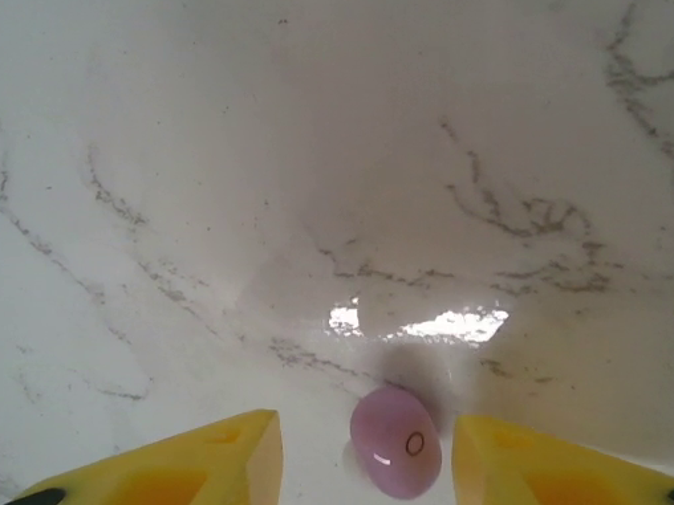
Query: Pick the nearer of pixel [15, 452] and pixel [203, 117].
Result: pixel [203, 117]
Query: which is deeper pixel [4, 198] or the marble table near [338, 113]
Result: pixel [4, 198]
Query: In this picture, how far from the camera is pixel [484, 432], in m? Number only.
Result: 0.080
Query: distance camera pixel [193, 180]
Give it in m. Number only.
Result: 0.102
